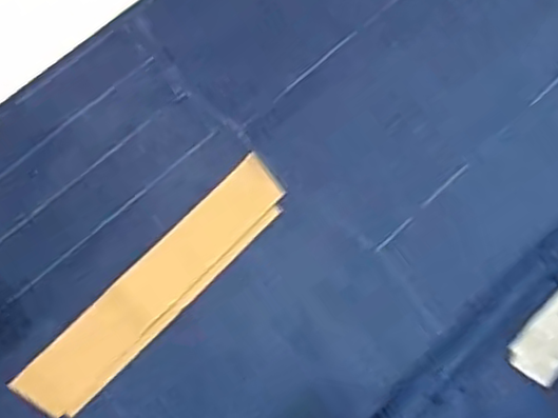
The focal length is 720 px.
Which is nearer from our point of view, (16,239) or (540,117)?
(16,239)

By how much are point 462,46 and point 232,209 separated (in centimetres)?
27.3

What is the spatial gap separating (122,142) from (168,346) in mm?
188

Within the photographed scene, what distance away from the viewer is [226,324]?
57.3 centimetres

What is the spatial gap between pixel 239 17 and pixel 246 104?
0.316 feet

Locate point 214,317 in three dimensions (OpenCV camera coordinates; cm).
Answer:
(-5.2, 8.7, 57.4)

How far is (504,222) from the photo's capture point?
605 millimetres

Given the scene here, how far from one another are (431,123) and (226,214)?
204 mm

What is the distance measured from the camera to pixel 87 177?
0.615m

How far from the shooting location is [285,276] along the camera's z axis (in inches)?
22.99

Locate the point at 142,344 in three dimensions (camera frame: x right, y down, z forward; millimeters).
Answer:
(-108, 108, 562)

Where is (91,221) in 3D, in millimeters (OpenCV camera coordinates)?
(-159, 11, 597)

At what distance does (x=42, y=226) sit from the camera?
1.949 ft

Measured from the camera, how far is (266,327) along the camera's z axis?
0.574 m

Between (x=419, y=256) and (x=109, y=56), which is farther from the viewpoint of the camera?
(x=109, y=56)

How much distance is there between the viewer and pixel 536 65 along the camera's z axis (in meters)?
0.678

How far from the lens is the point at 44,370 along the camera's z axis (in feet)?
1.799

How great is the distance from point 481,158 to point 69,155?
361 mm

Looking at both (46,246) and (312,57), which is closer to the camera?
(46,246)

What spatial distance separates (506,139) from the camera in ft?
2.124

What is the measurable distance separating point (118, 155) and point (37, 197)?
3.10 inches
